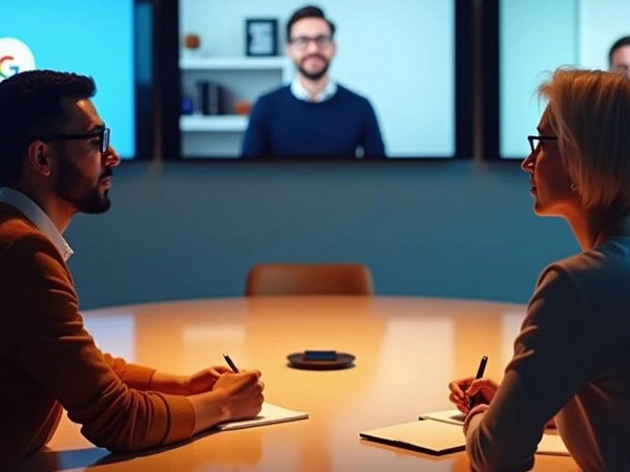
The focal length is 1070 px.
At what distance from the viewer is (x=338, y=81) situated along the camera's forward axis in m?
5.09

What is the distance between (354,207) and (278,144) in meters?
0.48

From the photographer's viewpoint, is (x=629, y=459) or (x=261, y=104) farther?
(x=261, y=104)

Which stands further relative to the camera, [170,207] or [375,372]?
[170,207]

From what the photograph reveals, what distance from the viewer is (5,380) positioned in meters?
1.71

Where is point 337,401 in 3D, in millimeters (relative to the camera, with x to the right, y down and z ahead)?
(45, 330, 2141)

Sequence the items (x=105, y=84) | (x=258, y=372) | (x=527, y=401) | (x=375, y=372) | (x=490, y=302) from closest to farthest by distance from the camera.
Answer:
(x=527, y=401) → (x=258, y=372) → (x=375, y=372) → (x=490, y=302) → (x=105, y=84)

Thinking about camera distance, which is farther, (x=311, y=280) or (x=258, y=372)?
(x=311, y=280)

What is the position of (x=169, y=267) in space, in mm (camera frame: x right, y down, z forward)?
(-705, 155, 5191)

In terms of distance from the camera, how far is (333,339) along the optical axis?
2.92 m

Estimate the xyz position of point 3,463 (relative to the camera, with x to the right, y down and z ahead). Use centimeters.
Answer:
(-49, 36, 170)

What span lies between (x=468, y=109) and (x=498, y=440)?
3.77 m

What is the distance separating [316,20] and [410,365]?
114 inches

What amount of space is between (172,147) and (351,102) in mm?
878

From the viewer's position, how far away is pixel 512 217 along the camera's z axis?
17.0ft

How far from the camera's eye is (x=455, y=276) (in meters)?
5.22

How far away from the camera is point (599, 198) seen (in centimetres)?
157

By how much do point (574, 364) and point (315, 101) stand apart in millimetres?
3735

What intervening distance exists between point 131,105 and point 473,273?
71.8 inches

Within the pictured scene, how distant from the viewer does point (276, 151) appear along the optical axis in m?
5.11

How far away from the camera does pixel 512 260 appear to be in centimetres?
519

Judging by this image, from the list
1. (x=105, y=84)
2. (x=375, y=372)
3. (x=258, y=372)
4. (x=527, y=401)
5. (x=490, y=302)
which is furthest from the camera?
(x=105, y=84)

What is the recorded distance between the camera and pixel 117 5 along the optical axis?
4973mm
